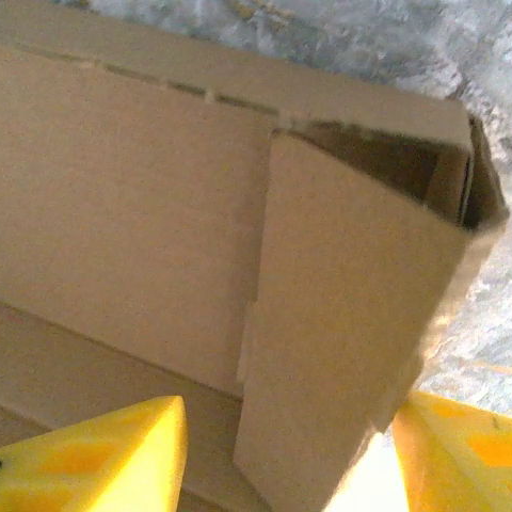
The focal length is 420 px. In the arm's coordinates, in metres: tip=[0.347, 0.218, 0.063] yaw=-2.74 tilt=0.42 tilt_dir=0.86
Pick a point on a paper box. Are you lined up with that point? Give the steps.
Paper box: pixel (338, 321)
Where the gripper would land: (303, 385)
Gap right in the picture ≈ 0.007 m
Gap up in the picture ≈ 0.024 m
Picture right, in the arm's axes = (cos(yaw), sin(yaw)) = (cos(-2.74), sin(-2.74)) = (-0.920, -0.391)
Picture up, in the arm's axes = (-sin(yaw), cos(yaw)) = (0.391, -0.920)
Move = gap right × picture right + gap up × picture up = 0.007 × (-0.920, -0.391) + 0.024 × (0.391, -0.920) = (0.003, -0.025) m
Target = tip + move = (0.347, 0.218) + (0.003, -0.025) = (0.350, 0.193) m
Length of the move = √(0.003² + (-0.025)²) = 0.025 m
Lined up (within 0.02 m)? 0.025 ≥ 0.02, so no
